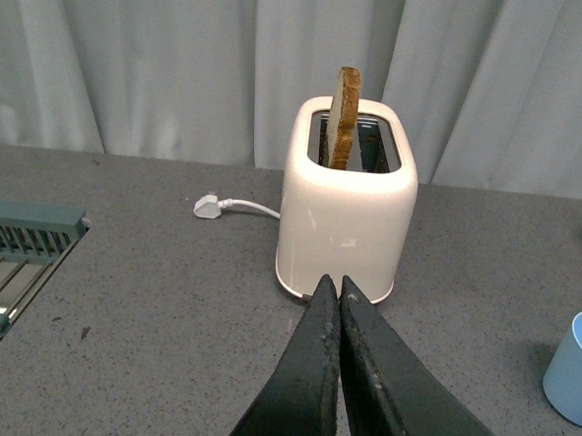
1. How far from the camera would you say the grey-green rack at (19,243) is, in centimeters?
56.2cm
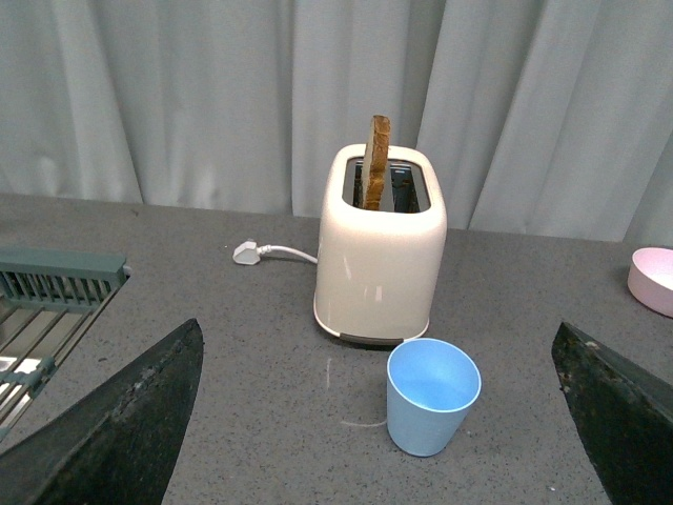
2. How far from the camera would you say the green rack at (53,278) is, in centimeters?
59.5cm
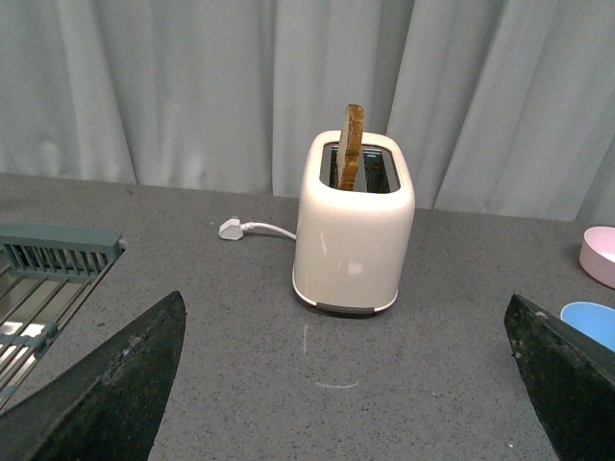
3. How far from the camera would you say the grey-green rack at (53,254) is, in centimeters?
60.8cm
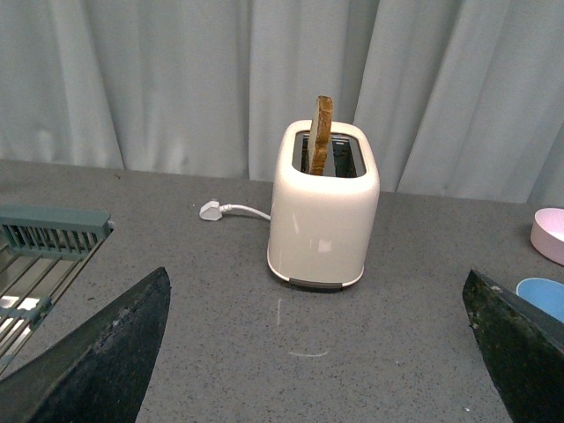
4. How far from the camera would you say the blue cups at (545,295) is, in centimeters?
39.9cm
